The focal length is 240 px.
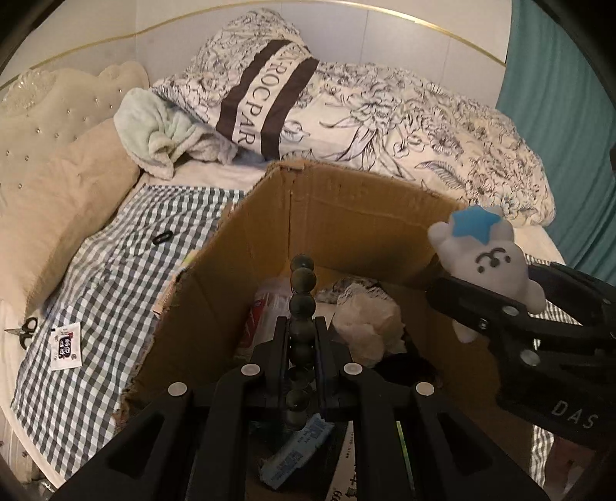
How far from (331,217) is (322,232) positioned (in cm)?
2.5

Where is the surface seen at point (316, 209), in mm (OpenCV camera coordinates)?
(20, -61, 255)

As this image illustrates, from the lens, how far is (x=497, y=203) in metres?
0.405

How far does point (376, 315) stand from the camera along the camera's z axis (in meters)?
0.181

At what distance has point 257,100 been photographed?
0.352 m

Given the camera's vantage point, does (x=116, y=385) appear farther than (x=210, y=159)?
No

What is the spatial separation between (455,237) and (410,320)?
7.92 inches

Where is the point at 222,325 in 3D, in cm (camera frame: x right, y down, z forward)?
(-5.9, 4.7, 17.3)

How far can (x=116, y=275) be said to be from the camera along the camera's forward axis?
277mm

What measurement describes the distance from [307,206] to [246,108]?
26.4 centimetres

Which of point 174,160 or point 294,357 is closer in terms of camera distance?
point 294,357

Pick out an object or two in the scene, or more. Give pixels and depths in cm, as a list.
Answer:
- blue packet (297, 450): 13.7 cm
- crumpled bag (365, 323): 18.1 cm
- cardboard box (347, 216): 25.0 cm

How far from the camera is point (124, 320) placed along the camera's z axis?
0.243 m

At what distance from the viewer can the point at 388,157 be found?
0.389 m

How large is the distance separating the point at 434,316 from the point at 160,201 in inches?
19.25

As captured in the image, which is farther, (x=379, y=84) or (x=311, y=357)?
(x=379, y=84)

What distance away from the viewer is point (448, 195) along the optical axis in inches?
16.16

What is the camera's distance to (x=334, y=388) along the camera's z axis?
2.86 inches
